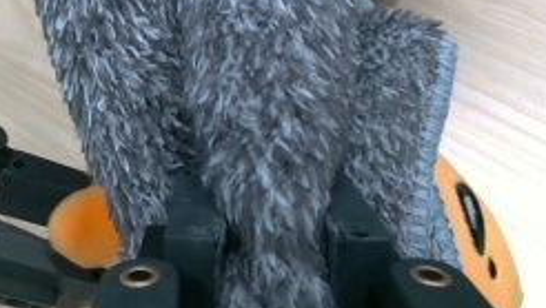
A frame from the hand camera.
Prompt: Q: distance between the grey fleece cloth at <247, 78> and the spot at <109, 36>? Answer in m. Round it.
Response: 0.03m

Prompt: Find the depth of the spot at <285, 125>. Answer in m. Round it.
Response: 0.08m

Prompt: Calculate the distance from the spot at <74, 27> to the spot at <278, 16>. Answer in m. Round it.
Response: 0.04m

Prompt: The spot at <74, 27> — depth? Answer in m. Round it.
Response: 0.09m

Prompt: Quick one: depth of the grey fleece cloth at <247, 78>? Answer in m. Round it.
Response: 0.09m

